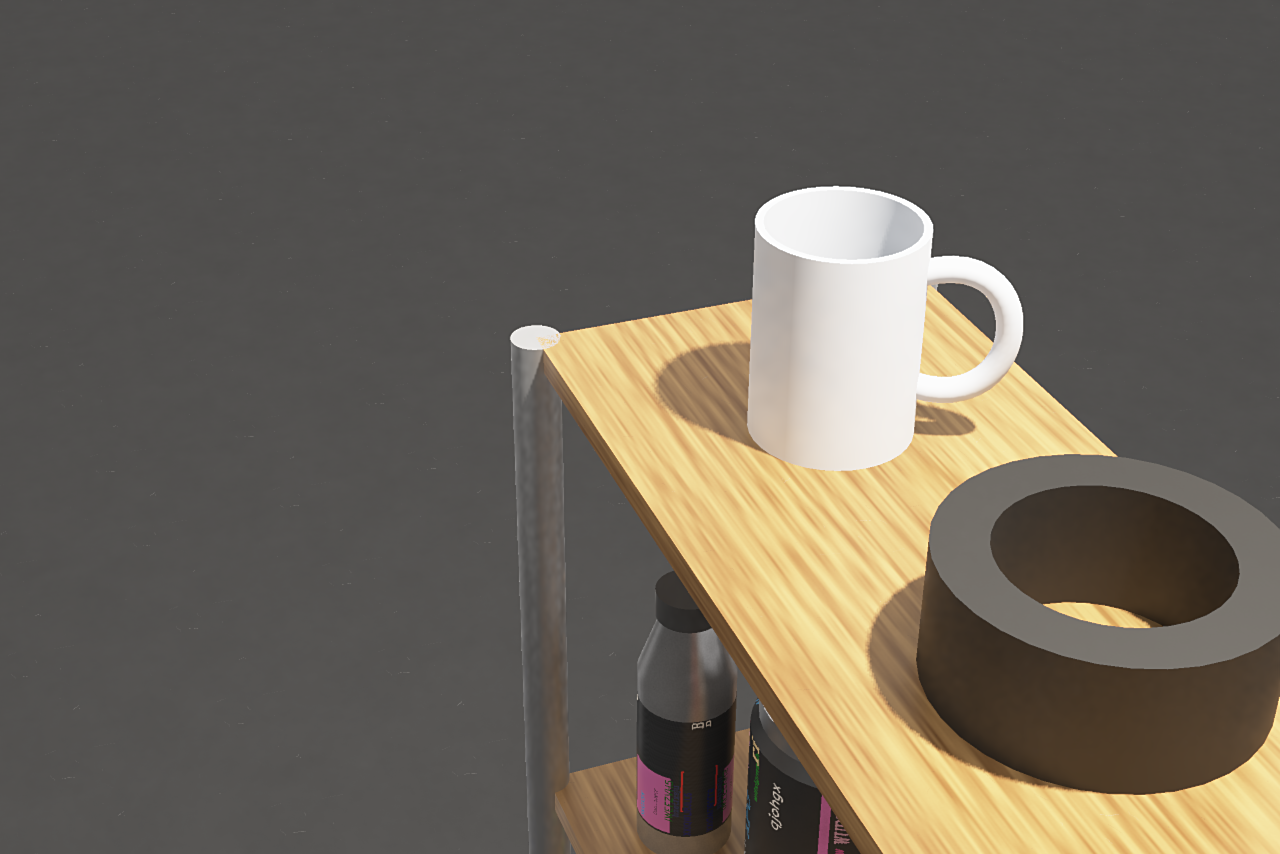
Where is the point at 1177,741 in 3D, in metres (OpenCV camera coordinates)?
(0.158, 0.092, 0.555)

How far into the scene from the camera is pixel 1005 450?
2.387 ft

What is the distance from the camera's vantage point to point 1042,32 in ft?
10.82

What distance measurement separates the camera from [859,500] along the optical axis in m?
0.70

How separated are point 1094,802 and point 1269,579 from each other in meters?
0.09

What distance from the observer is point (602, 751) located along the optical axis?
170.8 cm

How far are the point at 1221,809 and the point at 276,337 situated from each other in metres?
1.92

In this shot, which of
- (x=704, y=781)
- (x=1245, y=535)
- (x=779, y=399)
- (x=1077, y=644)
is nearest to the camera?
(x=1077, y=644)

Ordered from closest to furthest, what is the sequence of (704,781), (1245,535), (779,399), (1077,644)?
(1077,644)
(1245,535)
(779,399)
(704,781)

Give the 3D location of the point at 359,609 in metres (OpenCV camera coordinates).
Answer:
(-0.280, 0.182, 1.885)

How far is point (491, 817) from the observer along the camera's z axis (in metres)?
1.64

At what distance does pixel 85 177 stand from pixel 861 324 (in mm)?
2287

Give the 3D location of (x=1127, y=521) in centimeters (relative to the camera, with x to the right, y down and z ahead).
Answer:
(16.1, 3.1, 62.4)

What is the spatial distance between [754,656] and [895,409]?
0.14 meters

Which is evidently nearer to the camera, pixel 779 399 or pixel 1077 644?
pixel 1077 644

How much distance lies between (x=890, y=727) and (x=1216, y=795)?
9.9cm

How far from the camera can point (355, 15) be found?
3356mm

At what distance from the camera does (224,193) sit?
8.917 ft

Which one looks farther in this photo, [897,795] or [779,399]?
[779,399]

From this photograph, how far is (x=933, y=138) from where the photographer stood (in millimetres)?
2899

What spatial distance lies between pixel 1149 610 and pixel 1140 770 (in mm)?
89

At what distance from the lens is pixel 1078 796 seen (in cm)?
56.4
